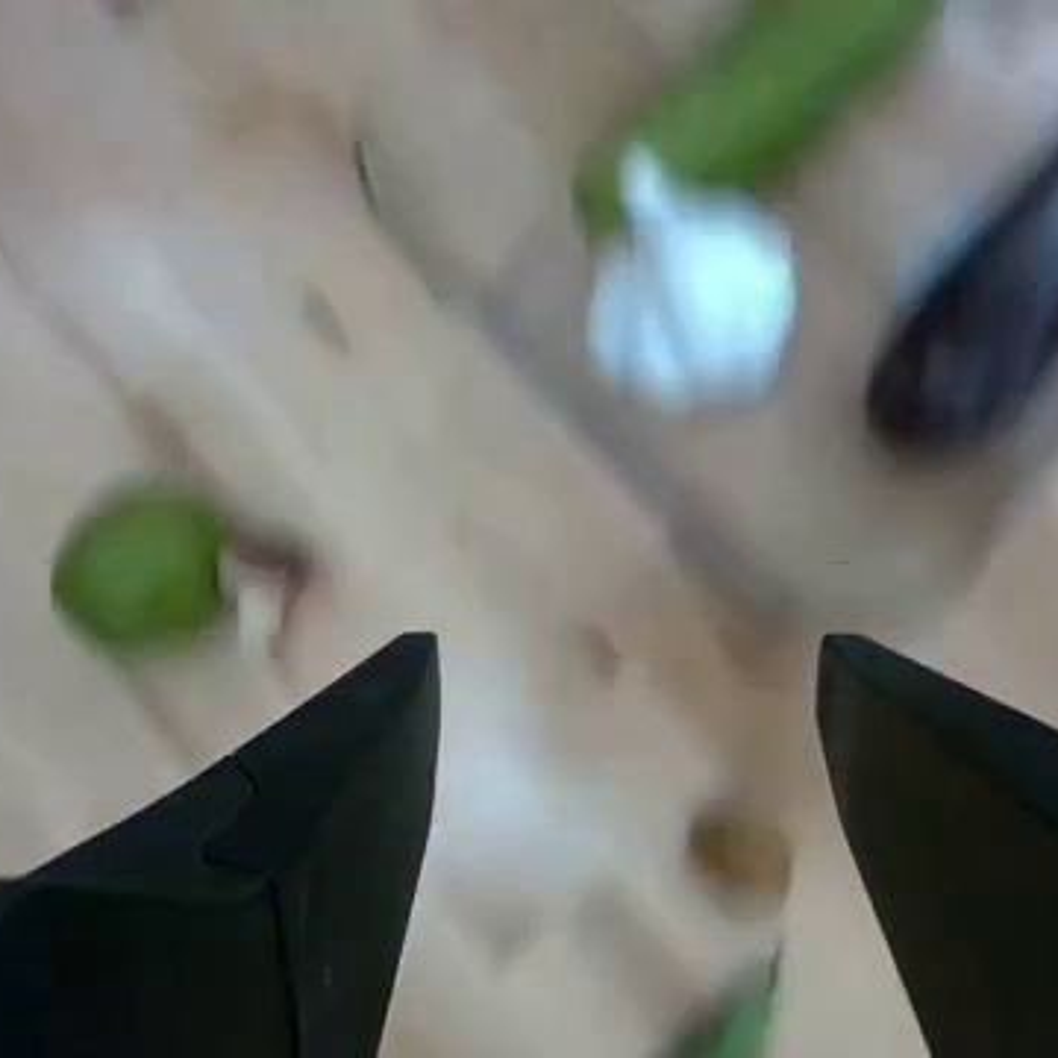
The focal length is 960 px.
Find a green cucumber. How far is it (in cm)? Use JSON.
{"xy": [733, 127], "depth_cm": 27.2}
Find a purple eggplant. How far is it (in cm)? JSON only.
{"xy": [974, 348], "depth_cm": 25.9}
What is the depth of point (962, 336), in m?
0.261
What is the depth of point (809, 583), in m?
0.291
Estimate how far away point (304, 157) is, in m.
0.328
